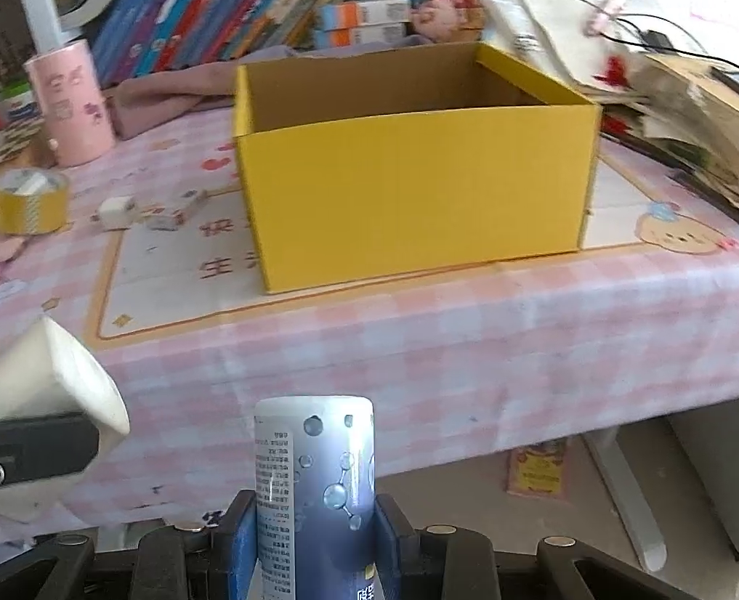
Q: Figure out whether the open yellow cardboard box at pixel <416, 189> or the blue-and-white cylindrical bottle at pixel <314, 524> is nearer the camera.
A: the blue-and-white cylindrical bottle
Q: Which of these is closer to the viewer: the pink checked tablecloth at pixel <402, 357> or the spot at <687, 63>?
A: the pink checked tablecloth at pixel <402, 357>
Q: Which has the larger distance to the camera, the spot at <260, 290> or the spot at <22, 487>?
A: the spot at <260, 290>
Q: Between the spot at <584, 41> and the spot at <249, 335>, which is at greater depth?
A: the spot at <584, 41>
